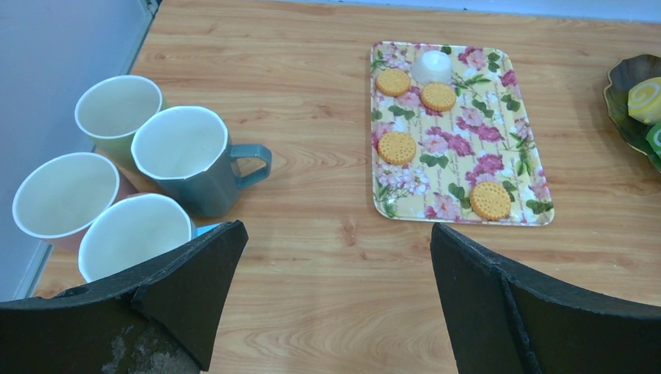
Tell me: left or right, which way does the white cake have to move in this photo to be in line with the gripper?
Left.
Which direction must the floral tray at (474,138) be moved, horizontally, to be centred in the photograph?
Left.
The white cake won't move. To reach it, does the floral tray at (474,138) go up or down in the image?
Up.
